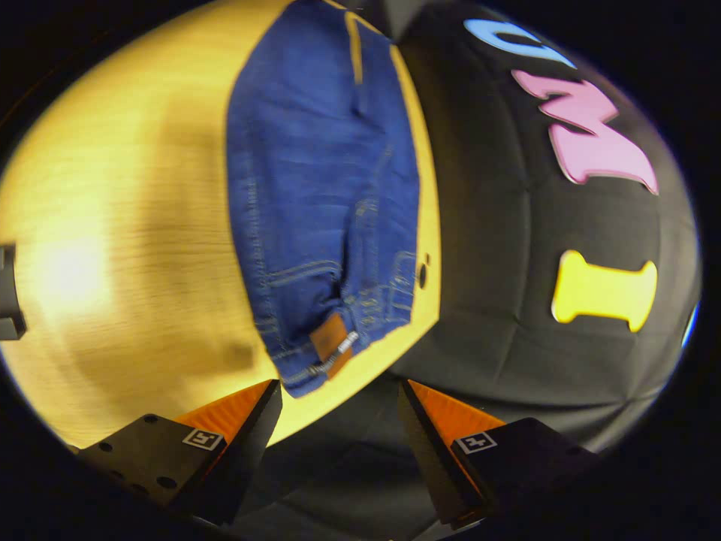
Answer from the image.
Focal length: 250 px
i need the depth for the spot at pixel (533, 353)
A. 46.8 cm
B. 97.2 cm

A. 46.8 cm

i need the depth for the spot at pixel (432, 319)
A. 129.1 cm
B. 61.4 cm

B. 61.4 cm

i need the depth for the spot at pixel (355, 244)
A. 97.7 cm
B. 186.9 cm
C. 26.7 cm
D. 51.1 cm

C. 26.7 cm

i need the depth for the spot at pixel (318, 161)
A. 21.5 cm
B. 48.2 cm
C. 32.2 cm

A. 21.5 cm

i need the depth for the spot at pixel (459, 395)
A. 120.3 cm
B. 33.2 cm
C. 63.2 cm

C. 63.2 cm

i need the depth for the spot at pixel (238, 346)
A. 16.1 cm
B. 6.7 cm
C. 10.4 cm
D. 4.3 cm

A. 16.1 cm

